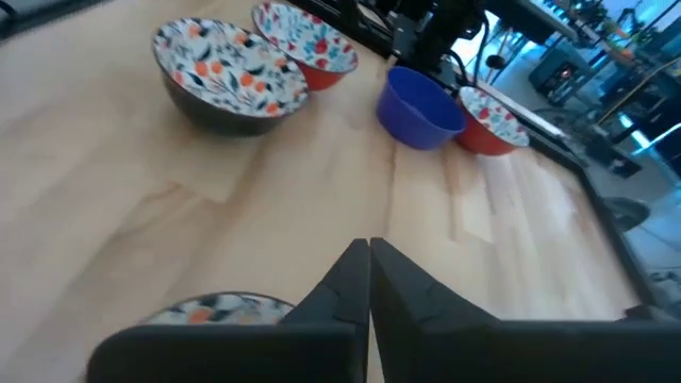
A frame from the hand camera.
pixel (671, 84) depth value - 135.8 inches
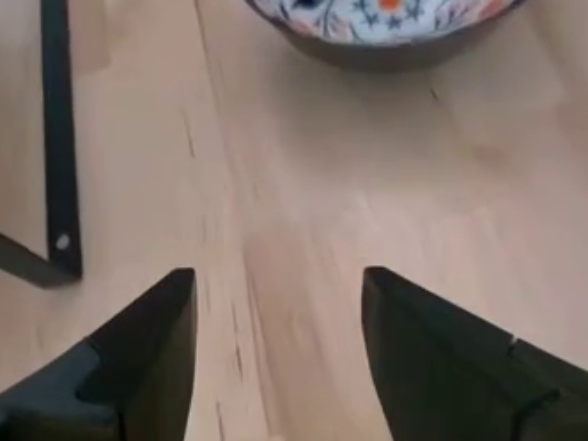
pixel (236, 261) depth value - 8.7 inches
